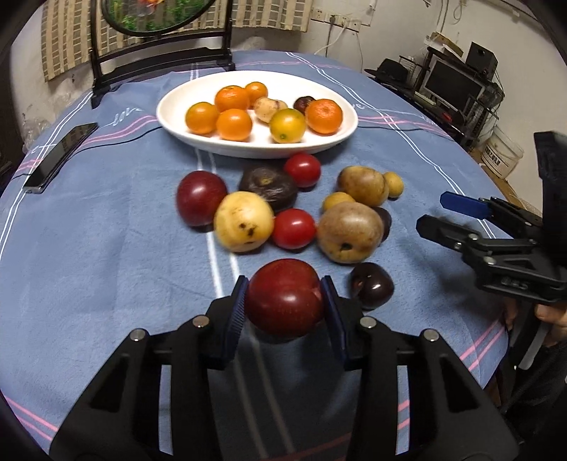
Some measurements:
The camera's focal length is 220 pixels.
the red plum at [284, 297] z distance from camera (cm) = 9.2
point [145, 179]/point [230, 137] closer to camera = point [145, 179]
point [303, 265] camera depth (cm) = 10.6
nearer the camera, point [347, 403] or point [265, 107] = point [347, 403]
